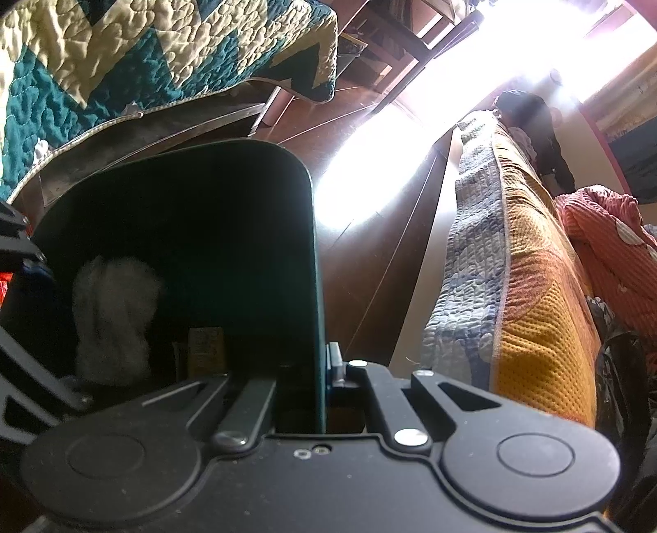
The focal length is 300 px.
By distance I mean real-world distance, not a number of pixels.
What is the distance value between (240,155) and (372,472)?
15.3 cm

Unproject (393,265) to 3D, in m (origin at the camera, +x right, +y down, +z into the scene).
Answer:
(0.180, -0.035, 0.744)

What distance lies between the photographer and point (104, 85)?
0.20 metres

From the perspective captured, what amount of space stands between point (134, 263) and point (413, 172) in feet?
3.75

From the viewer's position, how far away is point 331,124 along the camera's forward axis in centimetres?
95.5

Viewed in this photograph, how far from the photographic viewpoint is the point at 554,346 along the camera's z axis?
7.18 inches

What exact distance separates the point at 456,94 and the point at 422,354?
160.8cm

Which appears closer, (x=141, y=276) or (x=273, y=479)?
(x=273, y=479)

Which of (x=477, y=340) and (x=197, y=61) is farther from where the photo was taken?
(x=197, y=61)

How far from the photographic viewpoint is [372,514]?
0.122ft

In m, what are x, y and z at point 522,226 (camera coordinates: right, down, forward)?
(0.258, -0.068, 0.324)

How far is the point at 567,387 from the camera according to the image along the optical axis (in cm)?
15.6

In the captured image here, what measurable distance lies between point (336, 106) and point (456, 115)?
76.1 centimetres

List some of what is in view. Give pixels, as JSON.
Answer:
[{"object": "wad", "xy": [110, 312]}]

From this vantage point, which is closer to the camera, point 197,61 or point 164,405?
point 164,405

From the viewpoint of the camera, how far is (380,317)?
63.2 cm

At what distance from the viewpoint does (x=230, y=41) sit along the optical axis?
0.30 m

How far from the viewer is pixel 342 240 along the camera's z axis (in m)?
0.69
